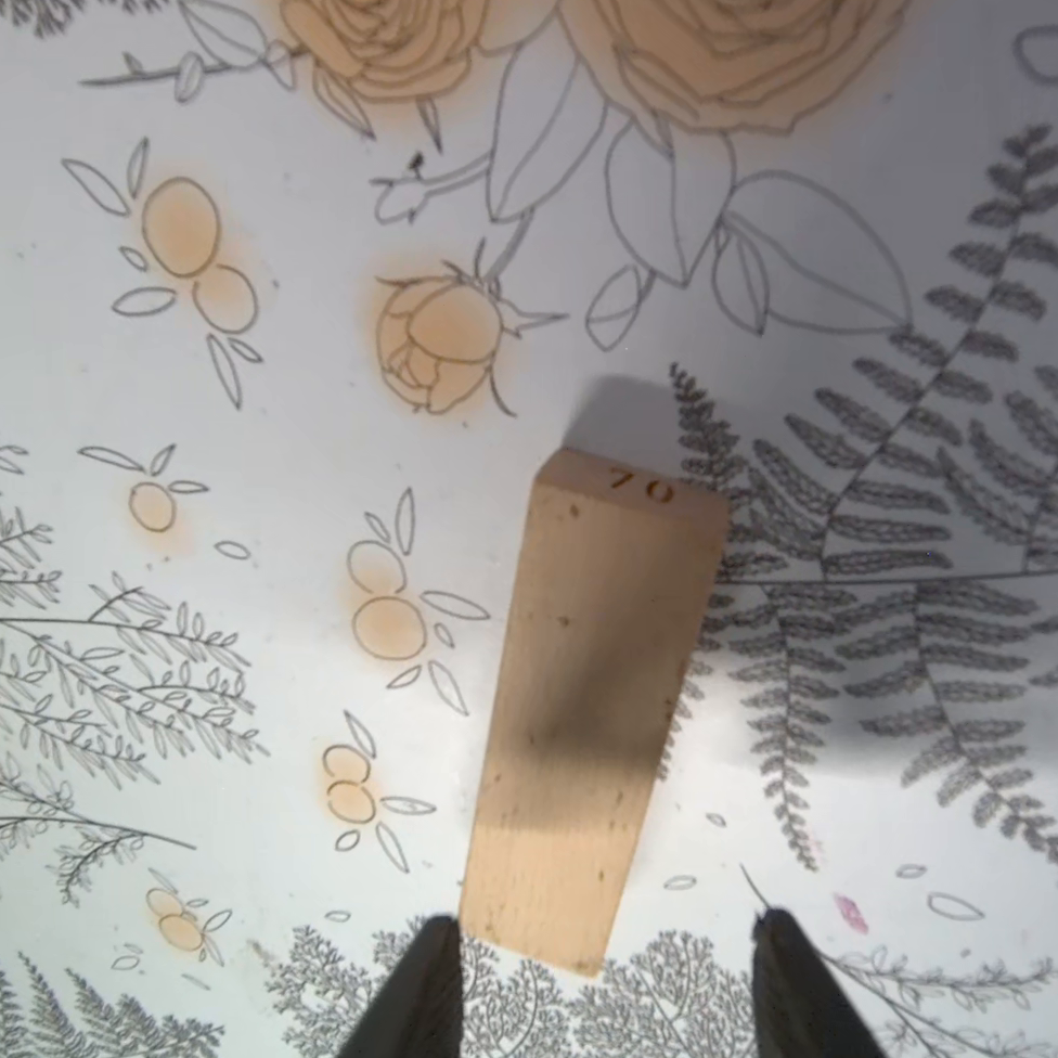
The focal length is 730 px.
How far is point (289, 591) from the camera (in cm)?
12.1
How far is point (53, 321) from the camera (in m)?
0.112
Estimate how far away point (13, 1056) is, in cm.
19.1
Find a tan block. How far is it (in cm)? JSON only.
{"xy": [595, 706], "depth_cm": 10.2}
